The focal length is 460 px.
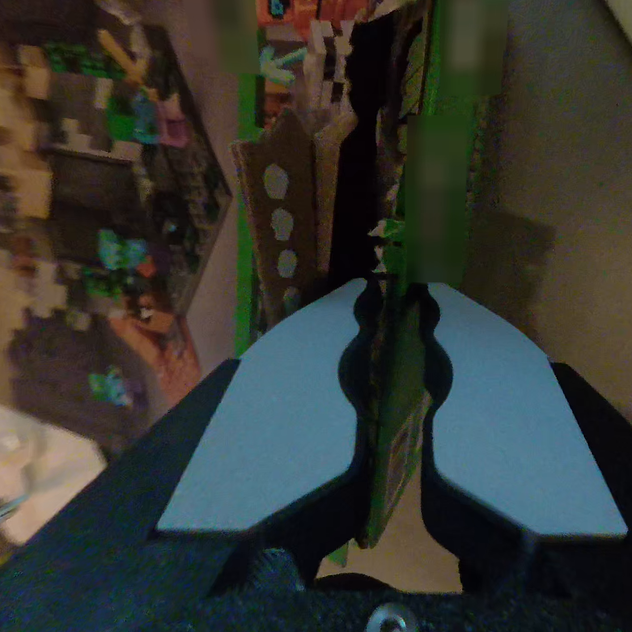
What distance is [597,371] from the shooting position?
0.596ft

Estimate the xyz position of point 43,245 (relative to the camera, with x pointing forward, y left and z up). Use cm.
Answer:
(19.0, 9.5, 2.6)

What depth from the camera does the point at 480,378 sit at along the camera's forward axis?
86 mm

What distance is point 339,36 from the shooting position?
0.114 m

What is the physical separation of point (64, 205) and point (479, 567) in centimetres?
17.5

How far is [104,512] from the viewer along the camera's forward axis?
0.235ft

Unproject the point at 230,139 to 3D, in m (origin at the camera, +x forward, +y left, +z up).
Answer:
(0.138, 0.022, 0.050)

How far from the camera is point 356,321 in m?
0.107

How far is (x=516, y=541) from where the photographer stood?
5.9 cm

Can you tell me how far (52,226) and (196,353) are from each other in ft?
0.233

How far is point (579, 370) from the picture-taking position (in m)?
0.185

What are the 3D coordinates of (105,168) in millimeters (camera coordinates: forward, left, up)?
(165, 65, 48)

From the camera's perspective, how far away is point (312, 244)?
0.418 feet

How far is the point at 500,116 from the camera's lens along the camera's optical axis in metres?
0.178
